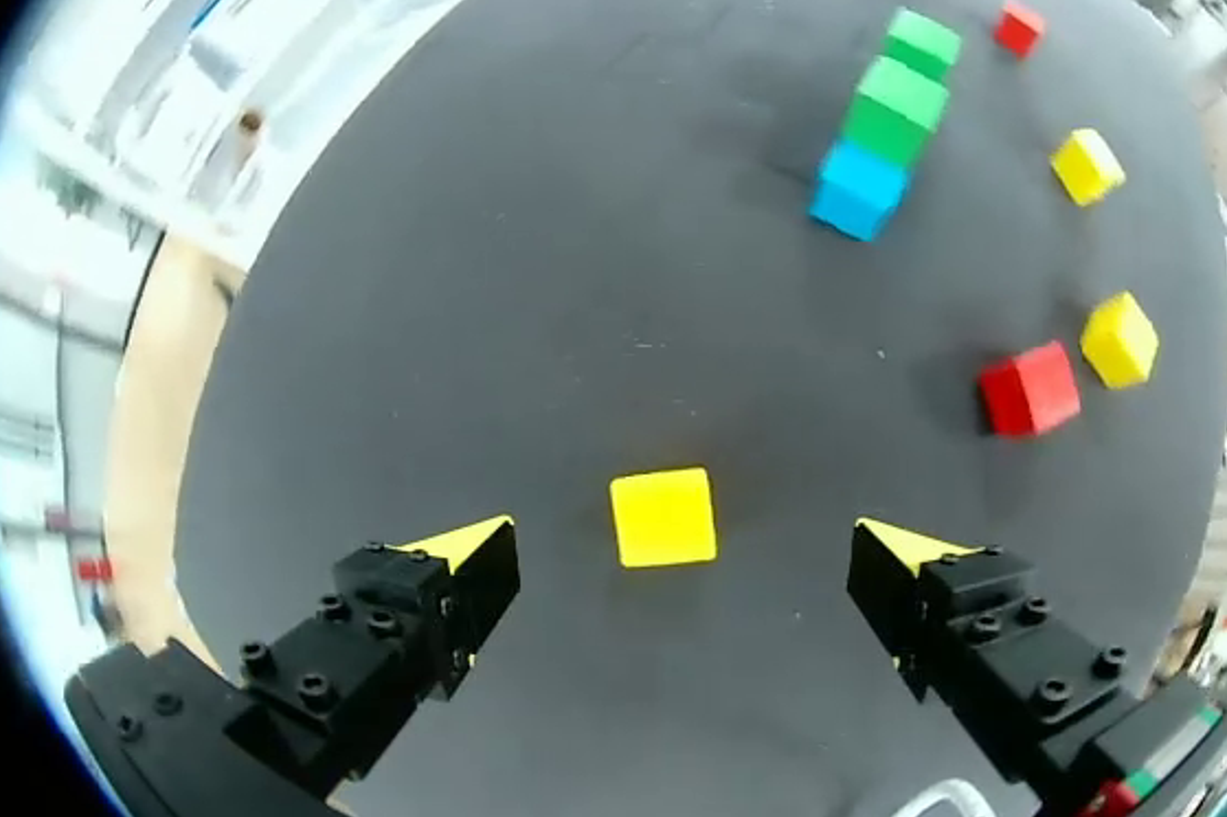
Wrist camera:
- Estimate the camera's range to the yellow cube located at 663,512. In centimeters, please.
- 14.5 centimeters.
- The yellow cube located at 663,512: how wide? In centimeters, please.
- Something like 3.3 centimeters.
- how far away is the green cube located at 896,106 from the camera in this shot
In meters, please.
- It's roughly 0.139 meters from the lens.
